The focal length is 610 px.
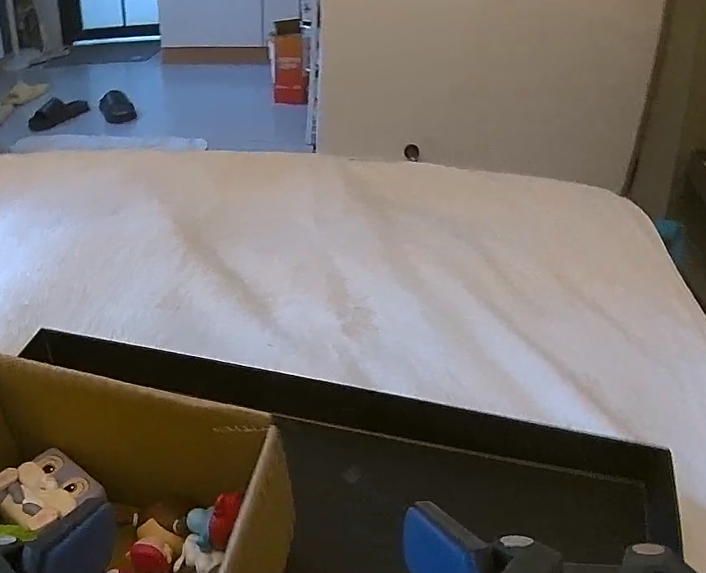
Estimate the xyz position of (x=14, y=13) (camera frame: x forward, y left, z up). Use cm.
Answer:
(269.7, 174.9, 155.9)

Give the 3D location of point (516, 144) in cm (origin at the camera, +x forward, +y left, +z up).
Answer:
(169.6, -47.9, 41.6)

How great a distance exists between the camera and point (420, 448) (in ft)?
1.190

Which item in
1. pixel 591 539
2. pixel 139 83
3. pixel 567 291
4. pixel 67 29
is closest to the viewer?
pixel 591 539

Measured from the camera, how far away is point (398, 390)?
0.421 m

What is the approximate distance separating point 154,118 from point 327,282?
1.871 meters

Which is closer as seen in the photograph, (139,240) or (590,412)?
(590,412)

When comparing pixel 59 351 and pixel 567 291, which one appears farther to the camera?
pixel 567 291

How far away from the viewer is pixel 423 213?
62.8 cm

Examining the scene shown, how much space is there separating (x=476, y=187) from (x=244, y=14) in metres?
2.326

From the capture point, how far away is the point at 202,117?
2144mm

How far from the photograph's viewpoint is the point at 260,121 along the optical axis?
6.994ft

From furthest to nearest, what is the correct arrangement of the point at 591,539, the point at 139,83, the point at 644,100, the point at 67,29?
the point at 67,29, the point at 139,83, the point at 644,100, the point at 591,539

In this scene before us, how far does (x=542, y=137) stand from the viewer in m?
1.677

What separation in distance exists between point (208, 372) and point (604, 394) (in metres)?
0.290

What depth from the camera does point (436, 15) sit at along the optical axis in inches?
58.63

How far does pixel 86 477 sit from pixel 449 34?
1516 millimetres

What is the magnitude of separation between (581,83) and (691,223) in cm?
103.6

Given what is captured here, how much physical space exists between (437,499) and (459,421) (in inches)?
1.89

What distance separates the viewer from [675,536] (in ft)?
0.950

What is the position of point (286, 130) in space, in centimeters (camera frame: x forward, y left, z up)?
(207.2, 22.1, 54.8)

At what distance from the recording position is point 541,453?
13.91 inches

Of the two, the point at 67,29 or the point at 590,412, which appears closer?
the point at 590,412
